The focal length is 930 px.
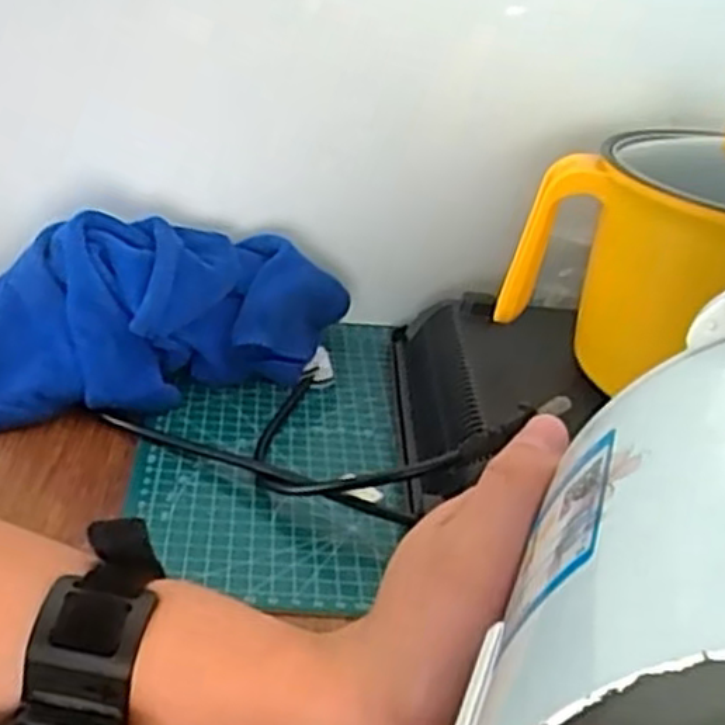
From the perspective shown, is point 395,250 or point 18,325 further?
point 395,250

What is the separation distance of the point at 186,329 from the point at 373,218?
0.973 m

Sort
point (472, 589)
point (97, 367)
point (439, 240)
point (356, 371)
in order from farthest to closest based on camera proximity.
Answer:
1. point (439, 240)
2. point (356, 371)
3. point (97, 367)
4. point (472, 589)

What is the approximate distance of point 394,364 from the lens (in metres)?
0.633

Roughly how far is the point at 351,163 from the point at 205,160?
23.5 centimetres

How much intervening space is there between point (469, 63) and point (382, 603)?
1070mm

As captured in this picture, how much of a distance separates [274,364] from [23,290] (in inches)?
6.26

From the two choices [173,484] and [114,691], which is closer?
[114,691]

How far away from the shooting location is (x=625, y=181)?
458 millimetres

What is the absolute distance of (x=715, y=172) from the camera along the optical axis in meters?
0.480

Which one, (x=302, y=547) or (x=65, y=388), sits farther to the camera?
(x=65, y=388)

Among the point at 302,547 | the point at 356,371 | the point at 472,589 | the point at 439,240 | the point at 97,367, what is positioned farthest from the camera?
the point at 439,240

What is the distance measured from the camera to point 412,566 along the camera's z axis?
30.1 cm

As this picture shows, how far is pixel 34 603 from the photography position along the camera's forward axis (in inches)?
12.41

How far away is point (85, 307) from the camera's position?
536 mm

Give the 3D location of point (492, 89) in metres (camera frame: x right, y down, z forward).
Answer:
(0.172, -0.363, 1.233)

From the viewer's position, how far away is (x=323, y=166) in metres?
1.461

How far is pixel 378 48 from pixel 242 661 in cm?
112.0

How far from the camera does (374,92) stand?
1336 mm

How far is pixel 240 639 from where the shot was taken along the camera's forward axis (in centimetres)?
30.7

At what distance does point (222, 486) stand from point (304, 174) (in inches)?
41.26

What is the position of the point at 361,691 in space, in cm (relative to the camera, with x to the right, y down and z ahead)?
(0.0, 10.0, 29.0)

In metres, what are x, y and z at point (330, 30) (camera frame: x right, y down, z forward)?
(-0.044, -0.461, 1.277)
